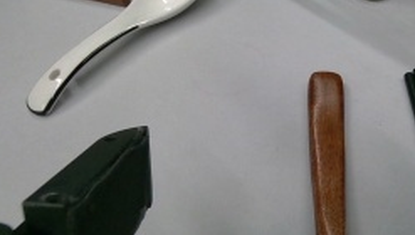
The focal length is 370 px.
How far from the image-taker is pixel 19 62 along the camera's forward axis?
222 millimetres

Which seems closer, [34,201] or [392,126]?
[34,201]

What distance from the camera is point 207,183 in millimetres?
148

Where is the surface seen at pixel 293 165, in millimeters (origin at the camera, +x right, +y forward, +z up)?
(35, 145, -19)

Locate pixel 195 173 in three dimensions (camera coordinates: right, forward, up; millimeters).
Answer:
(-4, 152, -23)

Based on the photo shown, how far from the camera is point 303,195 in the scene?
0.136 metres

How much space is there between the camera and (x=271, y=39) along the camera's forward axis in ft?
0.640

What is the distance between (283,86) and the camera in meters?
0.172

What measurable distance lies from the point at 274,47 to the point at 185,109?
5.8cm

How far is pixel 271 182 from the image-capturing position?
0.142 m

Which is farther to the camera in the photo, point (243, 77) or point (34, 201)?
point (243, 77)

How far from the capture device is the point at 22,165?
0.173 m

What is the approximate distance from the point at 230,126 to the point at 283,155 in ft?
0.092

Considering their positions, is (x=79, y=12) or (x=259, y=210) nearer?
(x=259, y=210)

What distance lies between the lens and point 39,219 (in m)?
0.063

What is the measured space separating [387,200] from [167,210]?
8.4cm
